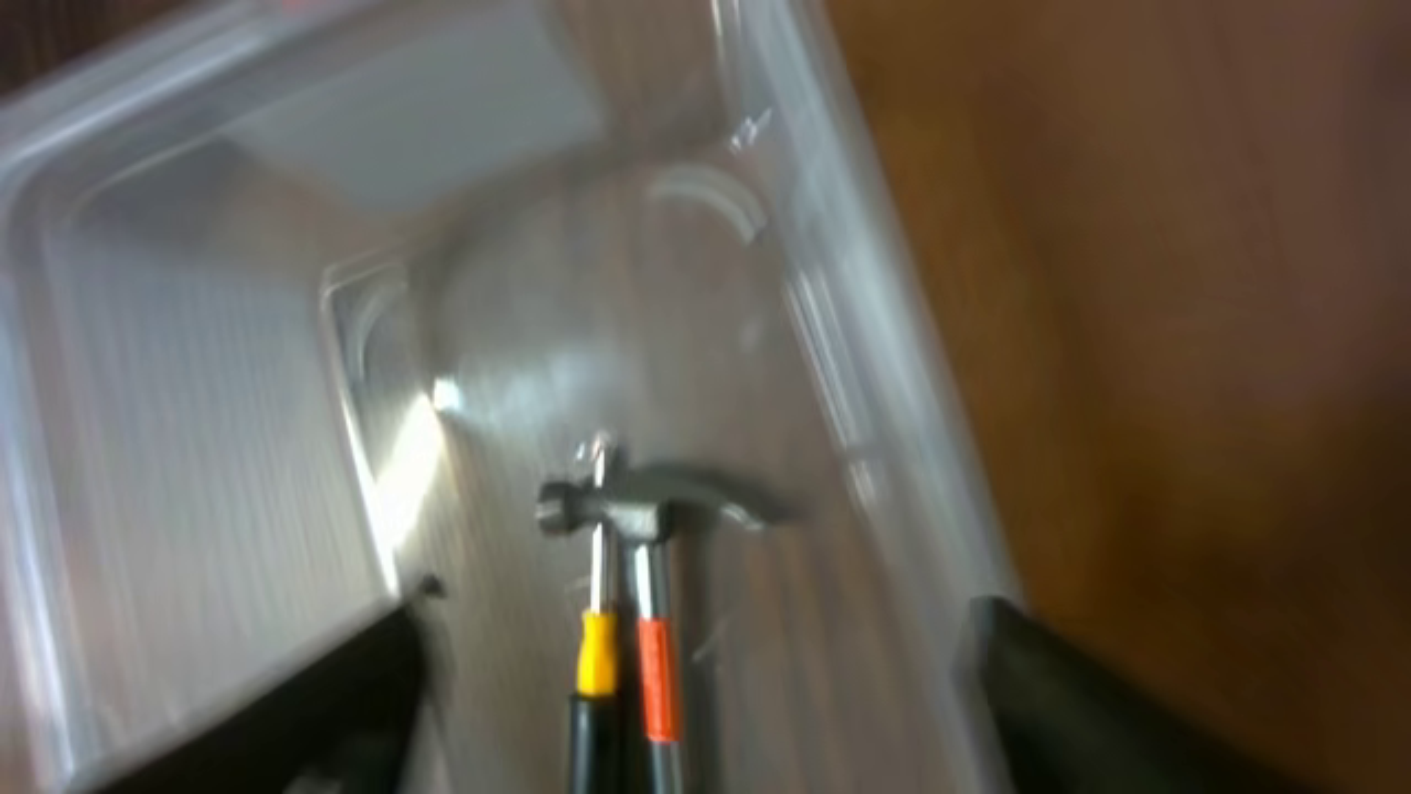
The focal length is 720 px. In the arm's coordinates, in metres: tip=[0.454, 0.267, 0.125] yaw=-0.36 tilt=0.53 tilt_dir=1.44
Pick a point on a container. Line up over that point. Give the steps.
Container: at (424, 234)
Going straight down, the gripper lands at: (755, 544)
Error right in the picture ≈ -0.108 m
Error up in the picture ≈ 0.099 m
Picture right, in the arm's axes = (cos(yaw), sin(yaw)) = (cos(-0.36), sin(-0.36)) = (0.936, -0.352)
Picture up, in the arm's axes = (-sin(yaw), cos(yaw)) = (0.352, 0.936)
Move = error right × picture right + error up × picture up = -0.108 × (0.936, -0.352) + 0.099 × (0.352, 0.936) = (-0.066, 0.131) m
Target = tip + move = (0.454, 0.267) + (-0.066, 0.131) = (0.388, 0.398) m
Distance to move = √((-0.066)² + 0.131²) = 0.147 m
Lined up to begin with (within 0.02 m)? 0.147 ≥ 0.02, so no
